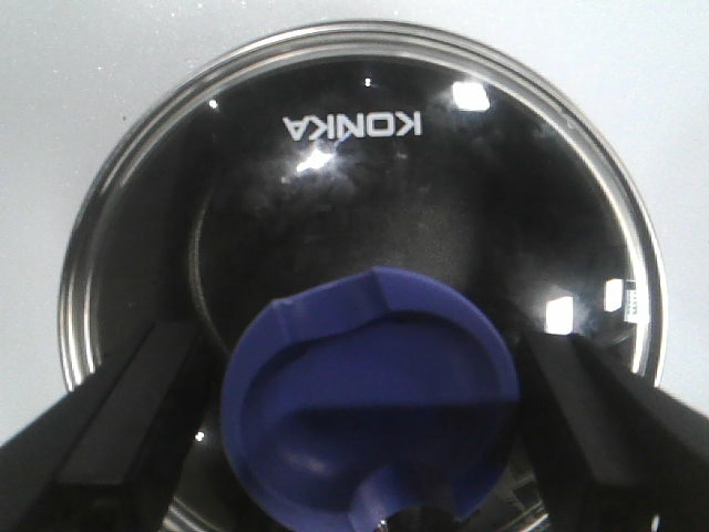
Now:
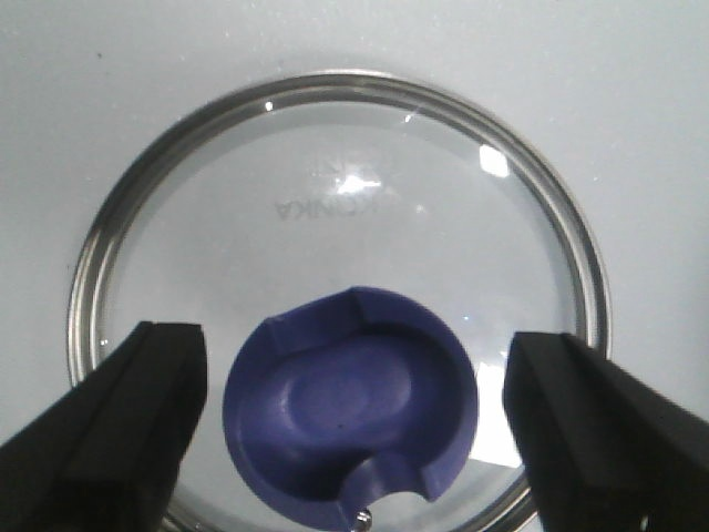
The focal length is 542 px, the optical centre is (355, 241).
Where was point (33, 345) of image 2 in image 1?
out of view
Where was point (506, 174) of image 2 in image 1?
out of view
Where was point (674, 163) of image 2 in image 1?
[4, 152]
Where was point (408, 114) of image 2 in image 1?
out of view
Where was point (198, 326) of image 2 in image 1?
on the gripper
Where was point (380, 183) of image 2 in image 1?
out of view
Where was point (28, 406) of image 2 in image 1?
out of view
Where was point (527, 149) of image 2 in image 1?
out of view
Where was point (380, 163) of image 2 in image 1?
out of view
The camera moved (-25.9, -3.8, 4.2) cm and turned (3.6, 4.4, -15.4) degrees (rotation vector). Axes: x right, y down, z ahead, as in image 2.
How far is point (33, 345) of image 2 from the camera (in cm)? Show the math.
Match in image 1: out of view, so can't triangulate
Estimated depth ≈ 18.0 cm
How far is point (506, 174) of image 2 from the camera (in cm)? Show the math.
Match in image 1: out of view, so can't triangulate
Estimated depth ≈ 18.0 cm
